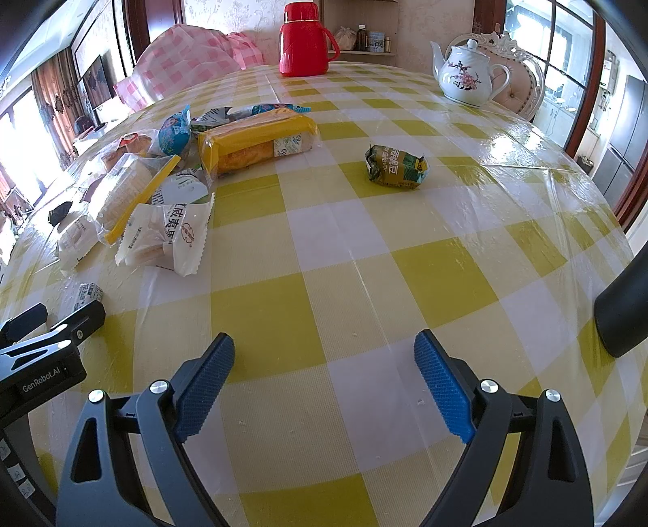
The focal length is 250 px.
Q1. What depth would a depth sensor at the camera report for the point at [301, 220] (inches)? Round it. Digits only.
A1. 7

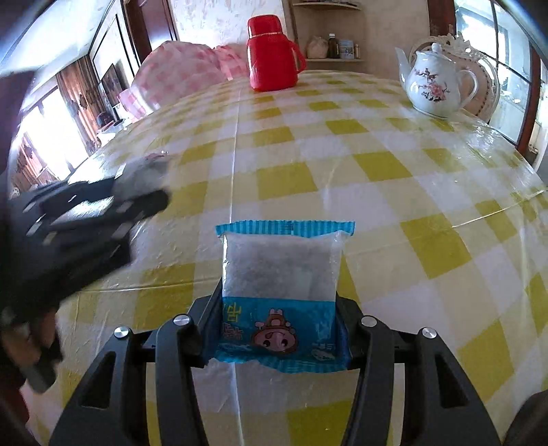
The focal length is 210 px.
Q2. What depth would a depth sensor at the camera report for the point at [228, 59] (inches)? Round it. Digits only.
A2. 38

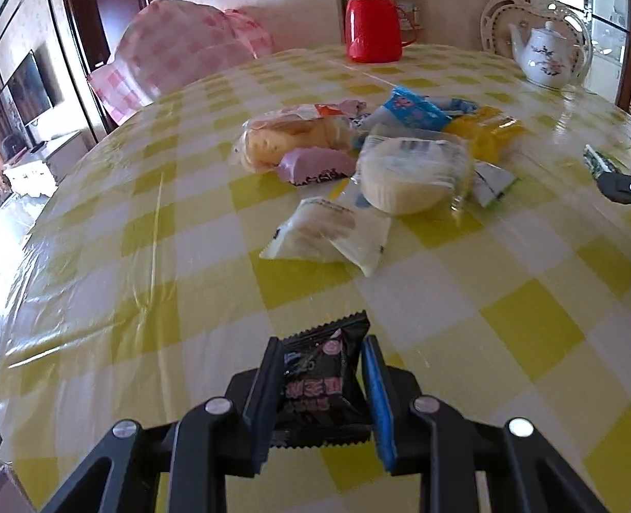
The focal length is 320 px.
Q3. What depth would a depth sensor at the camera report for the point at [379, 148] (inches)? Round it. Digits only.
A3. 9

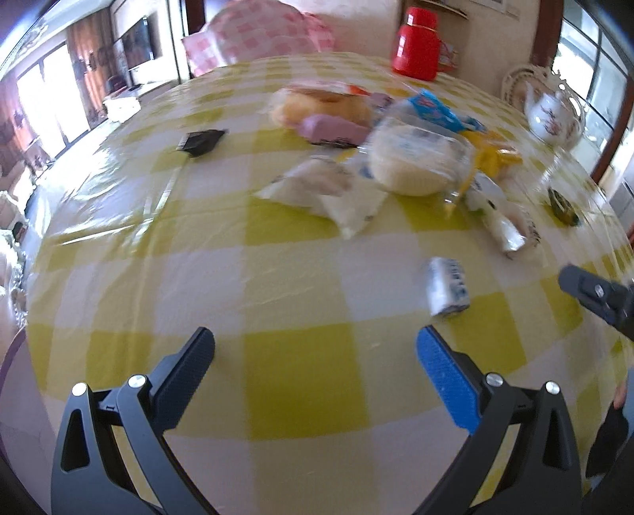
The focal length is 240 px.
Q4. What depth would a depth sensor at the camera report for the point at [205, 159] (inches)? Round it. Digits only.
A4. 8

